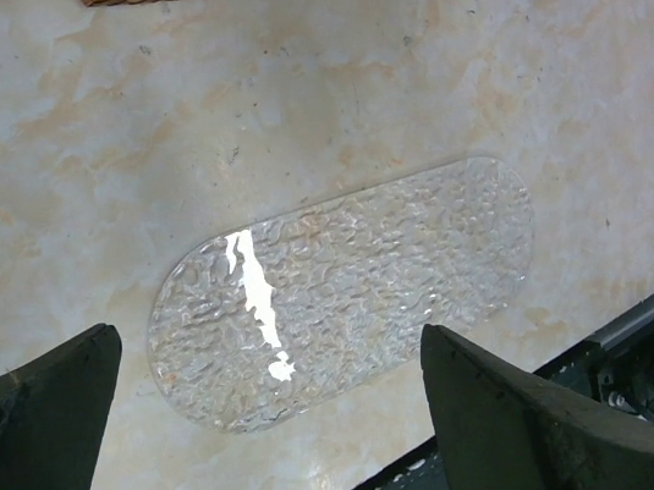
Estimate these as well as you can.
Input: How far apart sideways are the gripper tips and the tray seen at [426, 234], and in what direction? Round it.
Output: 0.11 m to the right
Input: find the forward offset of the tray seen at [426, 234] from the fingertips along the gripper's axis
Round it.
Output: ~0.16 m
